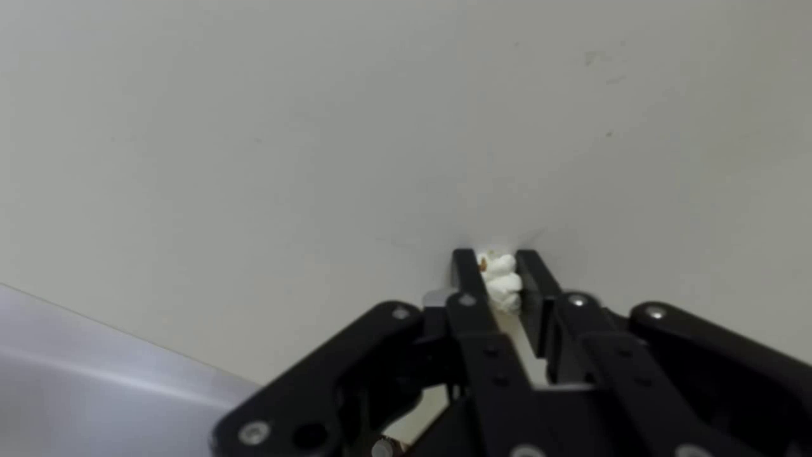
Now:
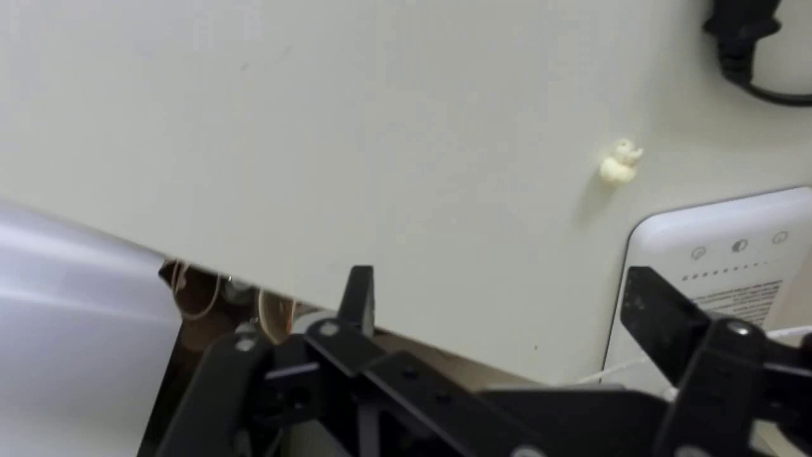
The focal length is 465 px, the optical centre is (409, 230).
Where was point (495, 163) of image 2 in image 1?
hidden
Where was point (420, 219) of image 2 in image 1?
hidden
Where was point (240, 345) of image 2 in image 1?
on the gripper
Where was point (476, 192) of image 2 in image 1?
hidden
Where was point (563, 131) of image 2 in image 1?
out of view
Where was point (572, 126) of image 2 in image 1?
out of view
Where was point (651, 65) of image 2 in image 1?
out of view
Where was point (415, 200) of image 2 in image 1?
hidden
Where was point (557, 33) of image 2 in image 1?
out of view
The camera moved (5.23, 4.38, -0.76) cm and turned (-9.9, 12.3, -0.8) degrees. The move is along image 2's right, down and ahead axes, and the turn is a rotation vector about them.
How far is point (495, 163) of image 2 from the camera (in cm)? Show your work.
Match in image 1: hidden, so can't triangulate
Depth ≈ 22.0 cm
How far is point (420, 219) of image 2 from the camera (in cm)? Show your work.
Match in image 1: hidden, so can't triangulate
Depth ≈ 23.3 cm
